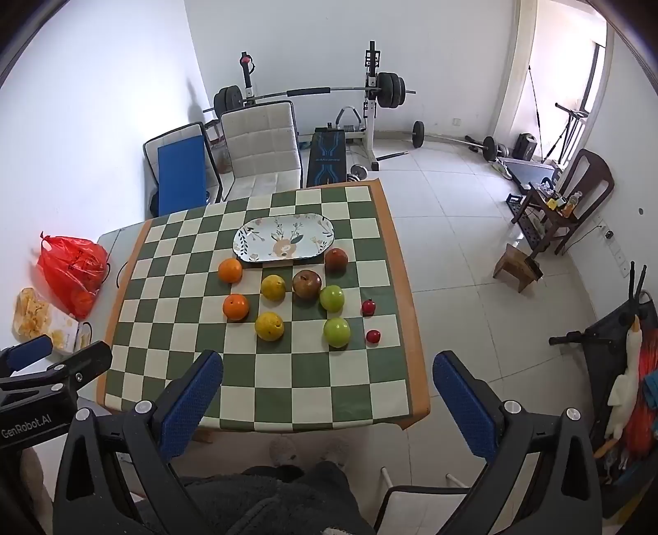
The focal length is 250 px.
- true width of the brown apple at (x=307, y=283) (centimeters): 6.2
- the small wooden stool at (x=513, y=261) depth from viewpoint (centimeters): 120.6
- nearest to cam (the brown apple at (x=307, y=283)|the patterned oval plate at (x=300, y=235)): brown apple
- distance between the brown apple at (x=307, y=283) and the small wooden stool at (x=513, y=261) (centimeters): 133.0
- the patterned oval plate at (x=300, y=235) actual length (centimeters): 27.0
